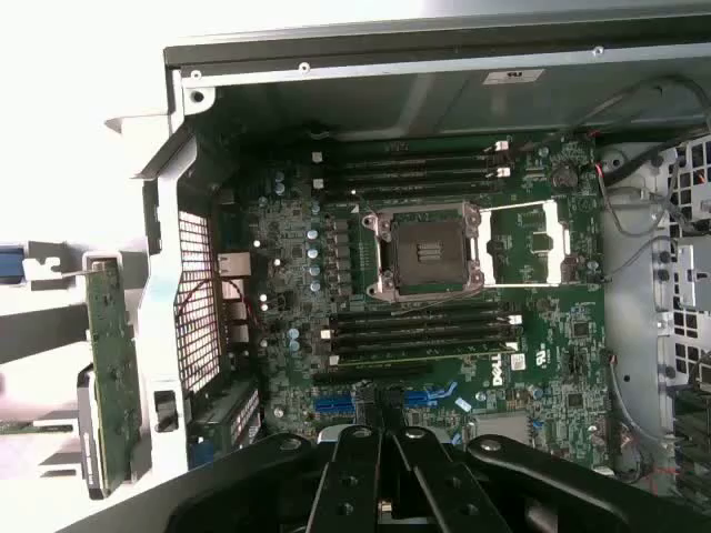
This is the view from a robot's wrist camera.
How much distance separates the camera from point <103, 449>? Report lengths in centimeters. 29.2 cm, roughly.
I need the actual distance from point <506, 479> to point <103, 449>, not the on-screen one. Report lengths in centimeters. Approximately 29.2 cm.
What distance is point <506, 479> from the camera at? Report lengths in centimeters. Depth: 9.5 cm.
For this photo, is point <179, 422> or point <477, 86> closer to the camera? Looks like point <179, 422>.
